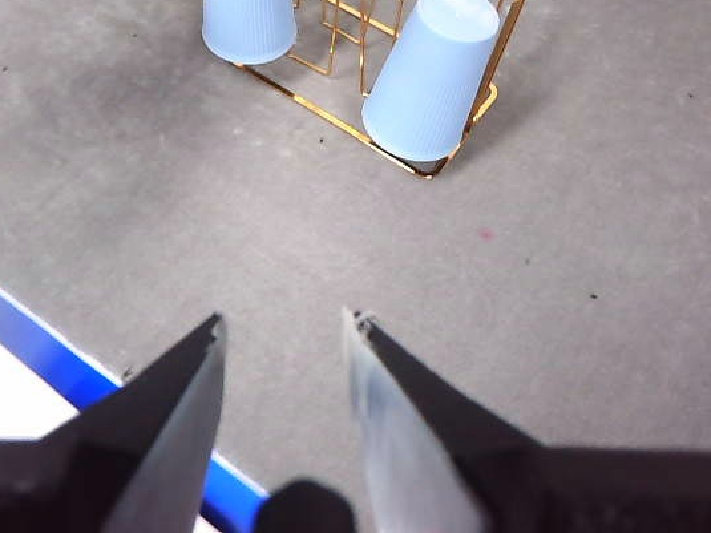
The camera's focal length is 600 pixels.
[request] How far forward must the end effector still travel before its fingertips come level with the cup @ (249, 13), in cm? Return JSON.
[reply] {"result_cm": 37.1}
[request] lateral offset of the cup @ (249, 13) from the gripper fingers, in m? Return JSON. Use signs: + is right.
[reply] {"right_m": -0.035}
